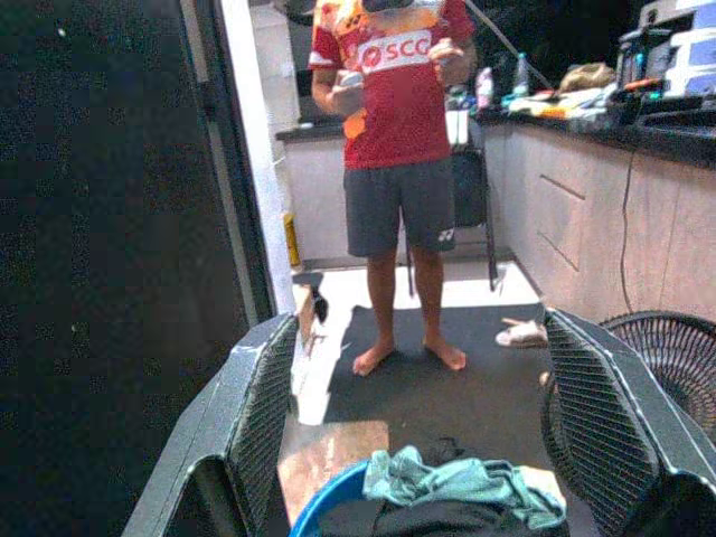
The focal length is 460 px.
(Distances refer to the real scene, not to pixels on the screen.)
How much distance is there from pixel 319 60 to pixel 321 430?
108.2cm

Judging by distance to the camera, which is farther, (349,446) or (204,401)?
(349,446)

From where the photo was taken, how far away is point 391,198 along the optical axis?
4.621ft

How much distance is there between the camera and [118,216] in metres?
0.266

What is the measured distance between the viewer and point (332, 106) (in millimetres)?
1288

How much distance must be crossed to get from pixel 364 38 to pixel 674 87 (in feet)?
3.419

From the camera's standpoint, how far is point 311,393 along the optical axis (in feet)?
4.905

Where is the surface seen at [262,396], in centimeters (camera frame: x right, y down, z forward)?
(-1.8, 2.4, 8.5)

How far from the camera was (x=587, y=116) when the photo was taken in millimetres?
1348

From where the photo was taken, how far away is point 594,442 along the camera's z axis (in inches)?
3.41

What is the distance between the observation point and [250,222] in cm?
115.8

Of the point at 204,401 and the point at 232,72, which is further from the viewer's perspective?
the point at 232,72

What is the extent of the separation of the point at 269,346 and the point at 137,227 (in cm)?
22.7

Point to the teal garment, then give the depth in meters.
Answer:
(459, 482), 0.467 meters

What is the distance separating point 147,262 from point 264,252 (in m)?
0.926

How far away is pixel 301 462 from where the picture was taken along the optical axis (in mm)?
1234

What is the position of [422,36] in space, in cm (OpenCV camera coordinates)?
(17.0, -62.9, 123.3)

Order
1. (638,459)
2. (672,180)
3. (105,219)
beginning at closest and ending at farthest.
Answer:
(638,459) < (105,219) < (672,180)
